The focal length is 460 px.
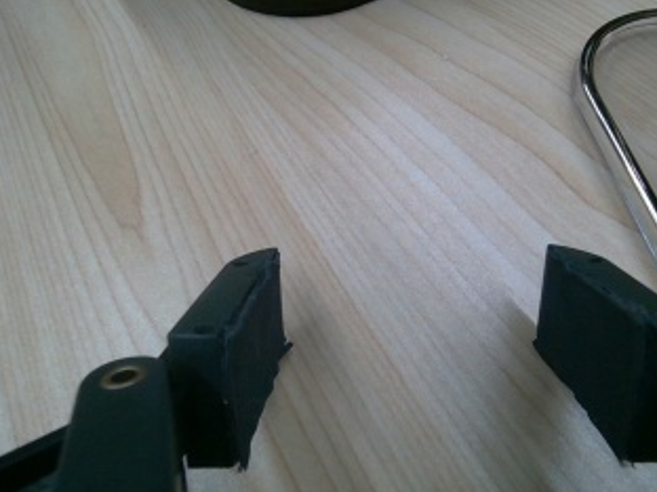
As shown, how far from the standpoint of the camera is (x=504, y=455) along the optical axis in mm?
89

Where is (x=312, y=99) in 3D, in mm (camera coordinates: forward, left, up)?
(148, 5, 47)

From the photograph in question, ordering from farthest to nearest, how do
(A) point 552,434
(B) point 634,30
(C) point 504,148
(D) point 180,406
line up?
(B) point 634,30
(C) point 504,148
(A) point 552,434
(D) point 180,406

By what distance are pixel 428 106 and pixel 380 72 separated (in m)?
0.022

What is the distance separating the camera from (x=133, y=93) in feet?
0.512

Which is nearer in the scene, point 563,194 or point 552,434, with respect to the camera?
point 552,434

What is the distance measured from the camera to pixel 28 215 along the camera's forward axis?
5.26 inches

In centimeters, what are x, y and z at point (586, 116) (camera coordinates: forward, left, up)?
(13.3, -7.9, 4.0)

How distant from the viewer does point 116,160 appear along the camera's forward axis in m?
0.141

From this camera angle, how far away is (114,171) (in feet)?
0.456

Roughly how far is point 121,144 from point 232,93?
3.7 cm

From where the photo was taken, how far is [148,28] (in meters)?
0.175

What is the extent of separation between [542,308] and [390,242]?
4.3cm

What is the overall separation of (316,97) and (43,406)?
0.360ft

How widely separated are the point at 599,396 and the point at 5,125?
179mm

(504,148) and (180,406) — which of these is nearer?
(180,406)

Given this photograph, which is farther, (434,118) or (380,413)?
(434,118)

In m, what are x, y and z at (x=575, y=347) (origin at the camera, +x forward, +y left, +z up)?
(0.074, -0.042, -0.018)

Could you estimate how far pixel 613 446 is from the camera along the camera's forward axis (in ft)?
0.213

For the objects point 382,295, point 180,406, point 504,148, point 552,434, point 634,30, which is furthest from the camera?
point 634,30

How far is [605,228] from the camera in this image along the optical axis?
114mm

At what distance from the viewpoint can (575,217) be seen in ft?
0.380

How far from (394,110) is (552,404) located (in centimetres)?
9.5
